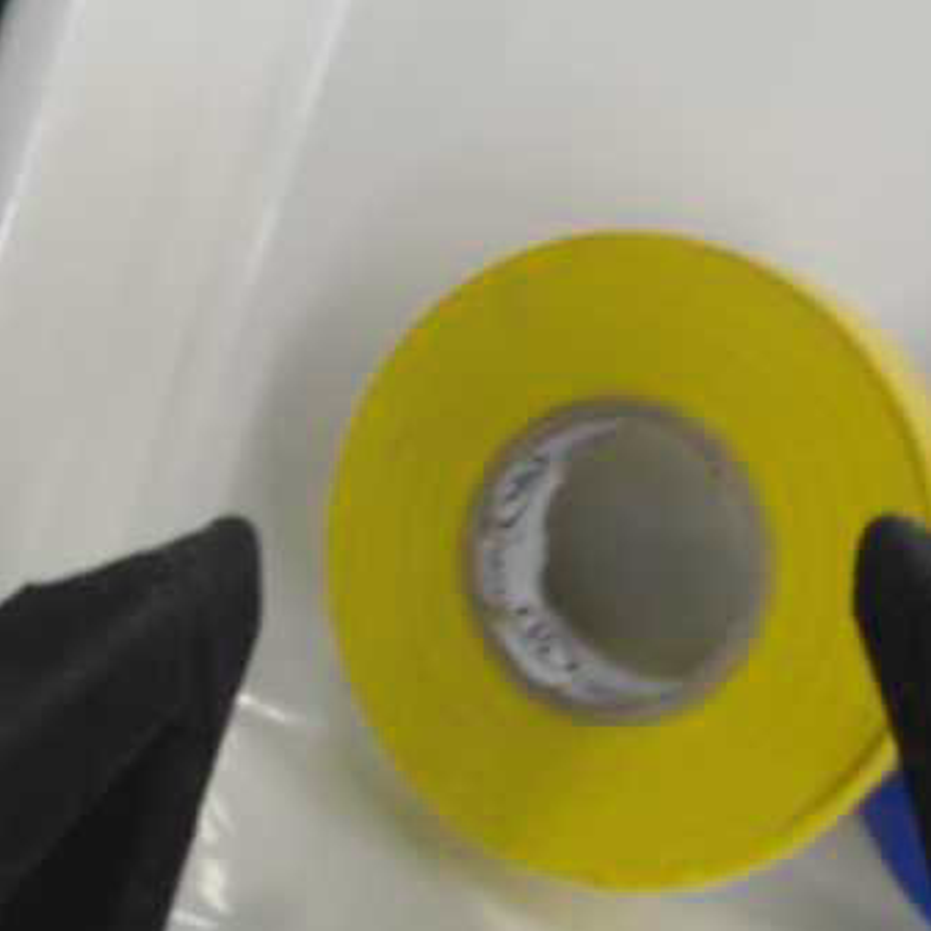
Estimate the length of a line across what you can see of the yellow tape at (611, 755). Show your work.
True size ≈ 7.3 cm
Opposite edges: (514, 868), (745, 258)
Apparent size = √((745 - 514)² + (868 - 258)²) = 652 px
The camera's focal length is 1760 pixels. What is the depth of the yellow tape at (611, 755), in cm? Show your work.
Distance from the camera = focal length × true size / apparent size = 1760 × 7.3 / 652 = 19.7 cm
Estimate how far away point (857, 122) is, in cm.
22.1
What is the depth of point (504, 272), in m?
0.201
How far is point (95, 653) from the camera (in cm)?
12.3
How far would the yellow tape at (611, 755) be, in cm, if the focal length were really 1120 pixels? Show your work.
Distance from the camera = focal length × true size / apparent size = 1120 × 7.3 / 652 = 12.5 cm
